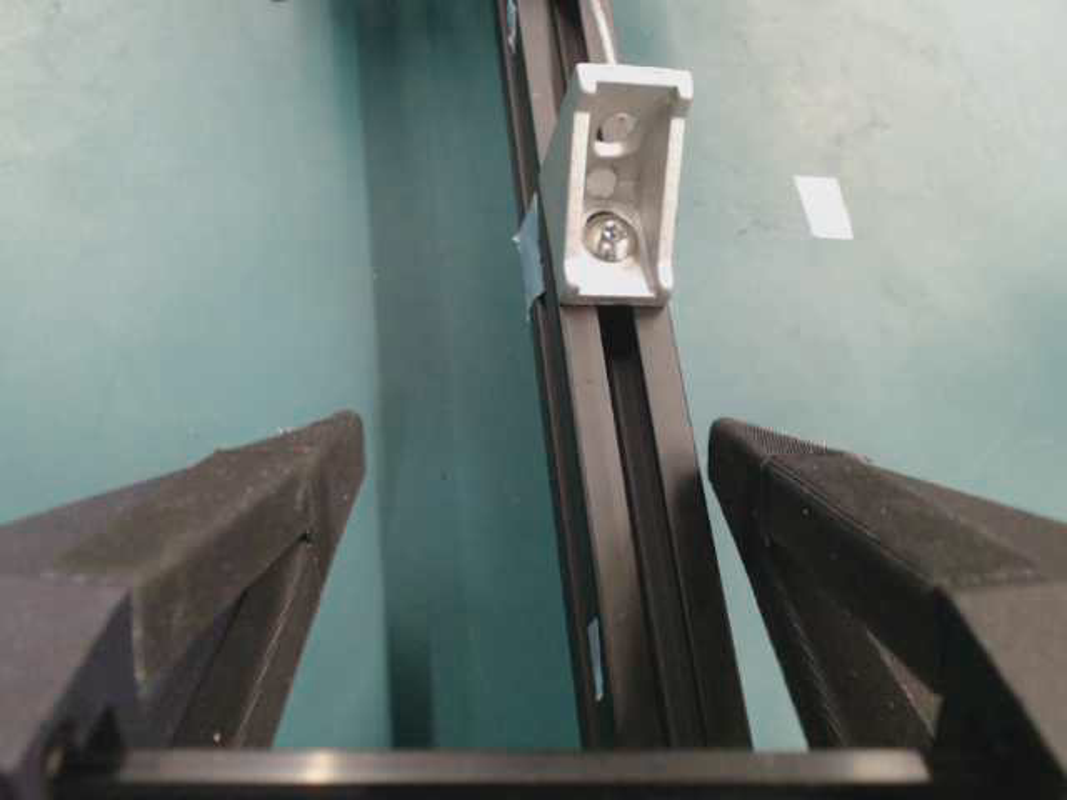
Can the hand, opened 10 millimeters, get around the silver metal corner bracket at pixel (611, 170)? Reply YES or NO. NO
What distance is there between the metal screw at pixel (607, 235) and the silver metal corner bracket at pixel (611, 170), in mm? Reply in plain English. The distance from the metal screw at pixel (607, 235) to the silver metal corner bracket at pixel (611, 170) is 11 millimeters.
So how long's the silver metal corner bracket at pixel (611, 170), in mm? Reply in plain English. The real-world length of the silver metal corner bracket at pixel (611, 170) comes to approximately 37 millimeters.
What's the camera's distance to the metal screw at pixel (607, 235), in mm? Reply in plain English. The metal screw at pixel (607, 235) has a depth from the camera of 178 millimeters.
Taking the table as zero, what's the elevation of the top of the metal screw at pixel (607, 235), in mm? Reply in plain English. Measured up from the table, the highest point of the metal screw at pixel (607, 235) is at 40 millimeters.
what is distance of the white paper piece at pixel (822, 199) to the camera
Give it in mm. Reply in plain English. The picture puts the white paper piece at pixel (822, 199) at a depth of 247 millimeters.
